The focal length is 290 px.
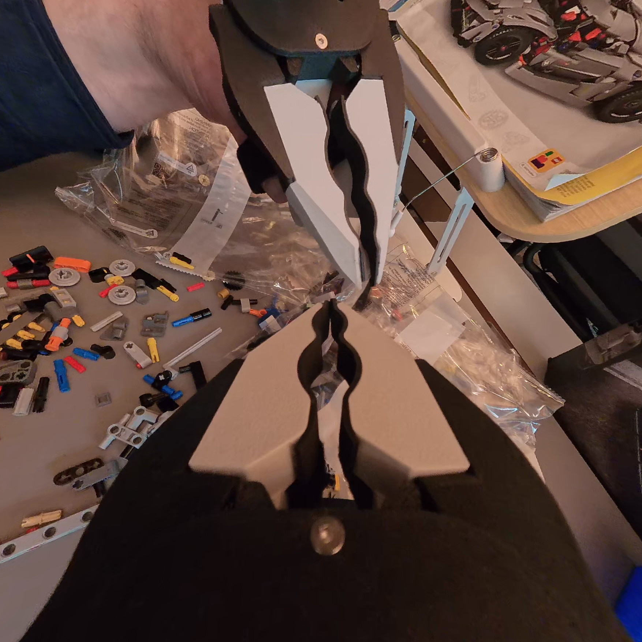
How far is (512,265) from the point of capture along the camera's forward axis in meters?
0.506

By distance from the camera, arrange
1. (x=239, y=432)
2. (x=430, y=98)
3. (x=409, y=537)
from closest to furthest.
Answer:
(x=409, y=537)
(x=239, y=432)
(x=430, y=98)

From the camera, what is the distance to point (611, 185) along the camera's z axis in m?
0.180

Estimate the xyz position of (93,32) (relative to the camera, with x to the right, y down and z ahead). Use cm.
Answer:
(-13.3, -16.7, 18.5)

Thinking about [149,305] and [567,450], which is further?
[567,450]

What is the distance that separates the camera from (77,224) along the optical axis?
280mm

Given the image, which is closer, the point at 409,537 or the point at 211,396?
the point at 409,537

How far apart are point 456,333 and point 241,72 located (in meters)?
0.252

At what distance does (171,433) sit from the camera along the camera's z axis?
7.1 centimetres

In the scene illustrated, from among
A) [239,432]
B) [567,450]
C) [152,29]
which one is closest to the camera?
[239,432]

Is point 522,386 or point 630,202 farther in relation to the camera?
point 522,386

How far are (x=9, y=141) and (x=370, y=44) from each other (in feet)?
0.812

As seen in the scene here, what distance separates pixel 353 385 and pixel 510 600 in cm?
5.5

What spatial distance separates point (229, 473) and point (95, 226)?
313 millimetres

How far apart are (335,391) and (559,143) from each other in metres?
0.232

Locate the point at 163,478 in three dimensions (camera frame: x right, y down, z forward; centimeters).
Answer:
(-3.3, 3.3, 6.1)

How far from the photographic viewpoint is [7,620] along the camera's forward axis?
14.5 cm

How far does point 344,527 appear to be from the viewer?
5.0cm

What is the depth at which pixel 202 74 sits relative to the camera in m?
0.171

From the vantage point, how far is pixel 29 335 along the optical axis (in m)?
0.214

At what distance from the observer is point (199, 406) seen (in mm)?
78

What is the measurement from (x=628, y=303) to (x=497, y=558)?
4.196 ft

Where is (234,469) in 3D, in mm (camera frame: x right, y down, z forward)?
(-18, 32, 62)
